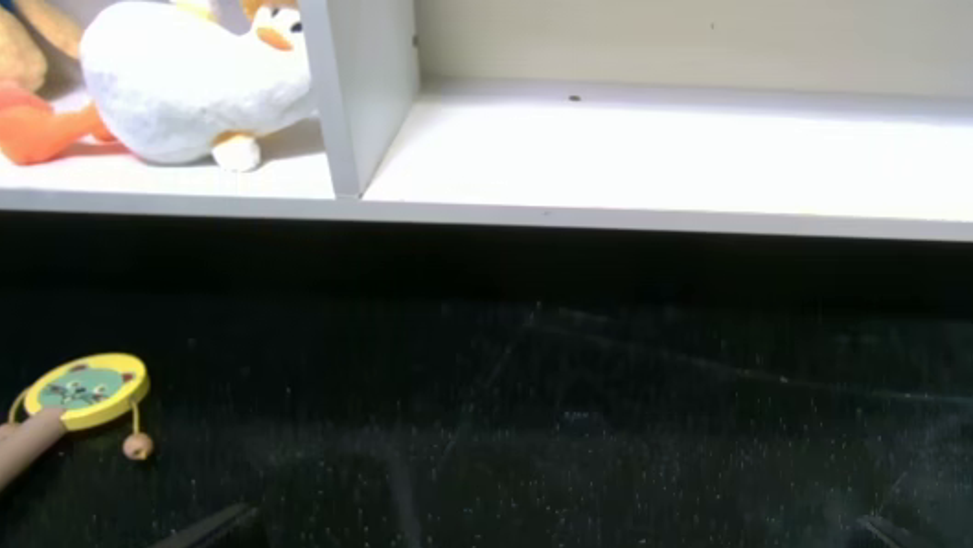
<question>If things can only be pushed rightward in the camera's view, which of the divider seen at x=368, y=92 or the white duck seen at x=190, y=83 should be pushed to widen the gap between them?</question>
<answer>The divider.</answer>
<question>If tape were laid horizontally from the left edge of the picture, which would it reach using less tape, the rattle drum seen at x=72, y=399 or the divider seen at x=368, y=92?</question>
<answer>The rattle drum.</answer>
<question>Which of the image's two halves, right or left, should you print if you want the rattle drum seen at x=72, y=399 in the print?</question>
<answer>Left.</answer>
